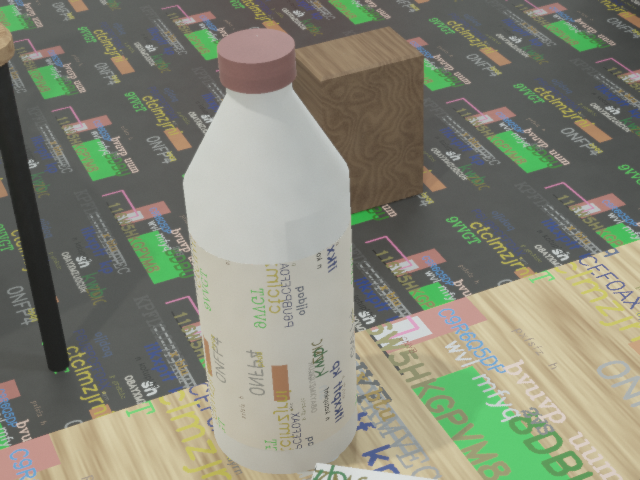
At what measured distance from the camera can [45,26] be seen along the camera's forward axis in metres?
2.455

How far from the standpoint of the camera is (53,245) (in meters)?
1.839

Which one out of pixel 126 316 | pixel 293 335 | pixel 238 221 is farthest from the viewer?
pixel 126 316

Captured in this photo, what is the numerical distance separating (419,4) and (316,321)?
2.013 metres

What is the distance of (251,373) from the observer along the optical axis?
1.758 ft

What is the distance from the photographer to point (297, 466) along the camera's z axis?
566 millimetres

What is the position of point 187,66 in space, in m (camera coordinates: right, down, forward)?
(-0.242, -0.316, 2.290)

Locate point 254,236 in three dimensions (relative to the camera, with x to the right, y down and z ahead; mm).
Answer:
(-26, -1, 493)

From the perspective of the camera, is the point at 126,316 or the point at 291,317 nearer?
the point at 291,317

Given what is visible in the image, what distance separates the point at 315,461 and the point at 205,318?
0.285 ft

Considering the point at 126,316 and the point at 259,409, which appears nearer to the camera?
the point at 259,409

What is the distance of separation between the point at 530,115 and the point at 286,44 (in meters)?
1.654

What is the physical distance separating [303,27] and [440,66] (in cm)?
30.7

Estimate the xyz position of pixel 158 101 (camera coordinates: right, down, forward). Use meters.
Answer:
(-0.281, -0.241, 2.185)

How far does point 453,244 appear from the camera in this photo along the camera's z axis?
5.900ft

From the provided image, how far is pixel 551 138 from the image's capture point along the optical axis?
202.7cm

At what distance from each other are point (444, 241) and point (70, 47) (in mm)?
939

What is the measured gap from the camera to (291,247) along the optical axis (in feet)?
1.634

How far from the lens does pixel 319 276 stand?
1.682ft

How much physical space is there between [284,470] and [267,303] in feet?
0.314

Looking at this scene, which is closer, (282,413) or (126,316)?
(282,413)

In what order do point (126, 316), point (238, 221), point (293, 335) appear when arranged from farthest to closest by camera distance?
point (126, 316), point (293, 335), point (238, 221)

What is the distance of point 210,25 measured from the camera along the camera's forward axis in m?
2.427
